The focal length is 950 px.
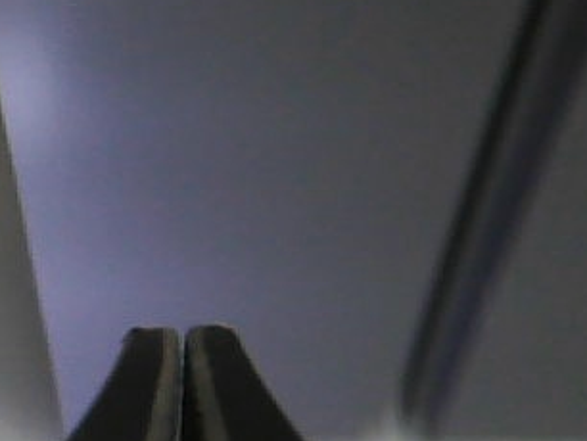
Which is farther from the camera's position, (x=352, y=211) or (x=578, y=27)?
(x=352, y=211)

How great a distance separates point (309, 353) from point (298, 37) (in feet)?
1.333

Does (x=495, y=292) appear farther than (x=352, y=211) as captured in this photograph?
Yes

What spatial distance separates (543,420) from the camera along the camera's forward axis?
109.3cm

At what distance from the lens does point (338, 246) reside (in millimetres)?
830

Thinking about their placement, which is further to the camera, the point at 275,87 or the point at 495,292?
the point at 495,292

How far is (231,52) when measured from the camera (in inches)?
25.59

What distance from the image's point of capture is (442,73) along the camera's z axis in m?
0.689

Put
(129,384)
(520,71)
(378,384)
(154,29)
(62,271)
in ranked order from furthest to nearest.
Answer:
(378,384) → (62,271) → (520,71) → (154,29) → (129,384)

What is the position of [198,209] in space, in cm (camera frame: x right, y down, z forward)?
(-7.8, -0.8, 77.3)

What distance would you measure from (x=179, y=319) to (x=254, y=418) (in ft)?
2.658

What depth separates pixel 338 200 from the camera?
2.569 feet

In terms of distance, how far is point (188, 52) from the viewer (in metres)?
0.646

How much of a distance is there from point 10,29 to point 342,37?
8.89 inches

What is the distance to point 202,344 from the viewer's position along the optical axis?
0.396 ft

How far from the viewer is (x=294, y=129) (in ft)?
2.341

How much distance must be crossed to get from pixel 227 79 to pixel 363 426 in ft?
1.761

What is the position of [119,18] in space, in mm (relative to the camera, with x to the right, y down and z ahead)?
(-115, -135, 616)

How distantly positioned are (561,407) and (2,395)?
649 mm

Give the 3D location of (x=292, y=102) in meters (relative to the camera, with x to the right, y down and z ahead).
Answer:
(-0.001, -0.086, 0.693)

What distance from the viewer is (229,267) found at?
0.838m

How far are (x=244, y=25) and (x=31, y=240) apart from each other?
274 mm

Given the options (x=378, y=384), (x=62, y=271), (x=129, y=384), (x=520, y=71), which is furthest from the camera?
(x=378, y=384)
